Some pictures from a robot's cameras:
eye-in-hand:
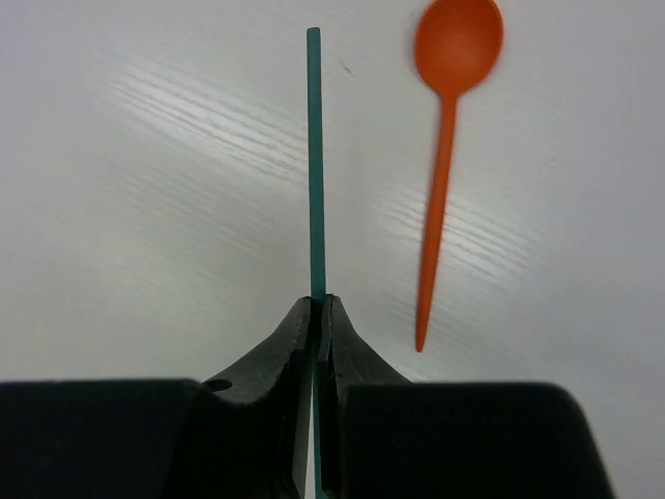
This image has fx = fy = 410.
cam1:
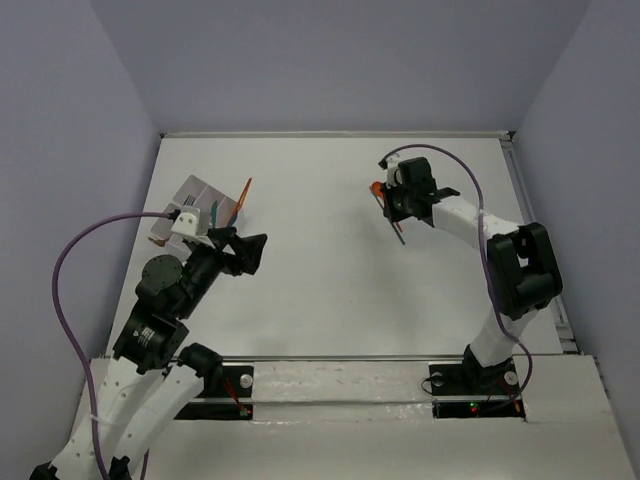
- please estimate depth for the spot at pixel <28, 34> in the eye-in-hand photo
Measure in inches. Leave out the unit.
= 8.3
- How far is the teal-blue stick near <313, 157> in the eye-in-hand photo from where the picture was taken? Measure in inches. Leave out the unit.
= 8.4
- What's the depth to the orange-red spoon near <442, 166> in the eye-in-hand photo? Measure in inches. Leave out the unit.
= 8.1
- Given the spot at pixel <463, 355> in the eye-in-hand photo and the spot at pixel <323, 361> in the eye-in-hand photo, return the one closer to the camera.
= spot at pixel <323, 361> in the eye-in-hand photo
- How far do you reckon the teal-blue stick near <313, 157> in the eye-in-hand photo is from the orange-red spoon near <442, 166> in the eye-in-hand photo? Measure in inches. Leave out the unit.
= 2.6
